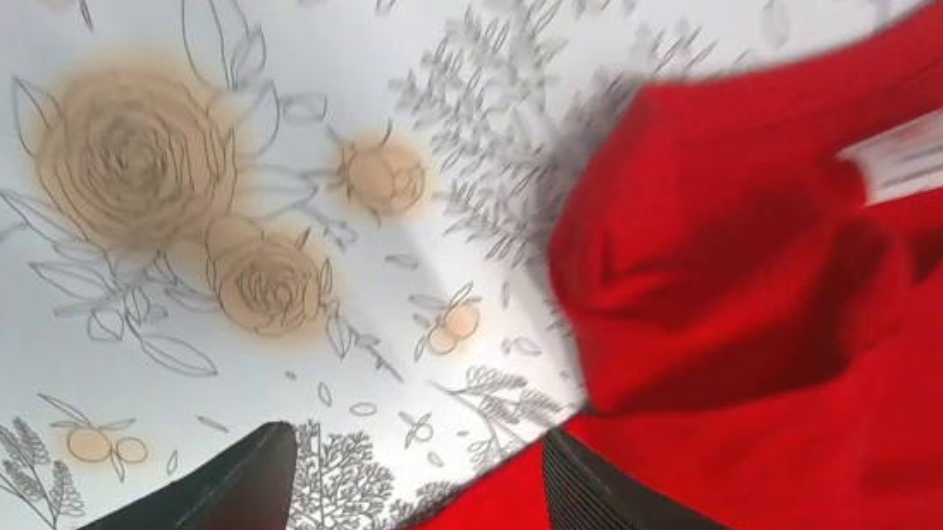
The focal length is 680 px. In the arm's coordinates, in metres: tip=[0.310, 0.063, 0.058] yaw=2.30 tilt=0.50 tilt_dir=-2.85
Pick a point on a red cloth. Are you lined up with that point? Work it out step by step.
Red cloth: pixel (778, 329)
Going straight down, the gripper lands at: (379, 363)
Gap right in the image: about 0.095 m
Gap up in the image: about 0.015 m
Image right, in the arm's axes = (cos(yaw), sin(yaw)) = (cos(2.30), sin(2.30)) = (-0.666, 0.746)
Image up, in the arm's axes = (-sin(yaw), cos(yaw)) = (-0.746, -0.666)
Move = gap right * image right + gap up * image up = 0.095 * (-0.666, 0.746) + 0.015 * (-0.746, -0.666) = (-0.074, 0.061) m
Goal = tip + move = (0.310, 0.063) + (-0.074, 0.061) = (0.236, 0.124) m
Distance to move = sqrt((-0.074)^2 + 0.061^2) = 0.096 m
Lined up (within 0.02 m)? 0.096 >= 0.02, so no
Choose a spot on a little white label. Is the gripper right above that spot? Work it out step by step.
Little white label: pixel (935, 152)
Going straight down, the gripper lands at: (379, 363)
Gap right in the image: about 0.132 m
Gap up in the image: about 0.058 m
Image right, in the arm's axes = (cos(yaw), sin(yaw)) = (cos(2.30), sin(2.30)) = (-0.666, 0.746)
Image up, in the arm's axes = (-sin(yaw), cos(yaw)) = (-0.746, -0.666)
Move = gap right * image right + gap up * image up = 0.132 * (-0.666, 0.746) + 0.058 * (-0.746, -0.666) = (-0.131, 0.060) m
Goal = tip + move = (0.310, 0.063) + (-0.131, 0.060) = (0.179, 0.123) m
Distance to move = sqrt((-0.131)^2 + 0.060^2) = 0.144 m
Lined up (within 0.02 m)? 0.144 >= 0.02, so no
